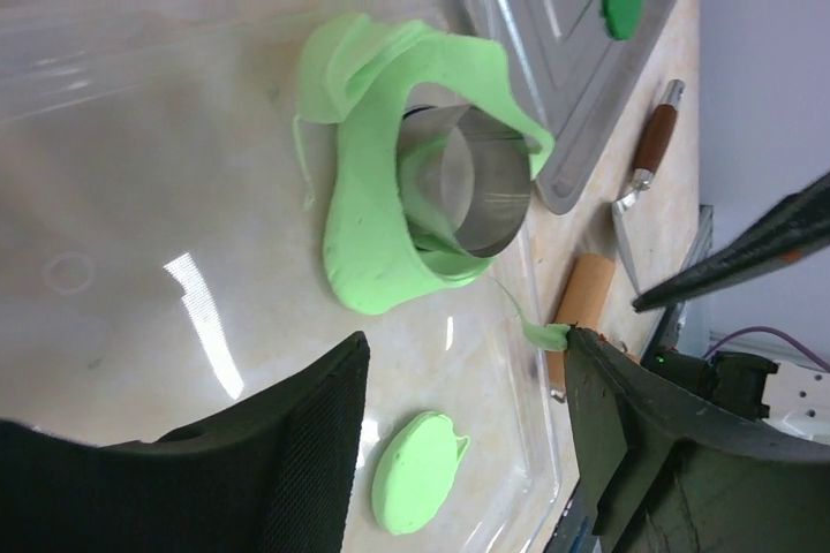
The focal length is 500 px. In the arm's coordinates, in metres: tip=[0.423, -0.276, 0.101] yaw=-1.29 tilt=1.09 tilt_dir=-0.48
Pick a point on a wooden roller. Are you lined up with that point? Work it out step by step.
Wooden roller: pixel (589, 281)
Where the gripper would land, going straight down: (309, 303)
Error right in the image ≈ 0.236 m
Error up in the image ≈ -0.024 m (measured parallel to the ground, though from here the point appears above the landing spot)
Image right, in the arm's axes = (cos(yaw), sin(yaw)) = (cos(-1.29), sin(-1.29)) = (0.277, -0.961)
Image up, in the arm's axes = (-sin(yaw), cos(yaw)) = (0.961, 0.277)
Move = error right × image right + error up × image up = 0.236 × (0.277, -0.961) + (-0.024) × (0.961, 0.277) = (0.042, -0.233) m
New position = tip + move = (0.423, -0.276) + (0.042, -0.233) = (0.465, -0.509) m
Length of the move = √(0.042² + (-0.233)²) = 0.237 m
Lined up (within 0.02 m)? 0.237 ≥ 0.02, so no
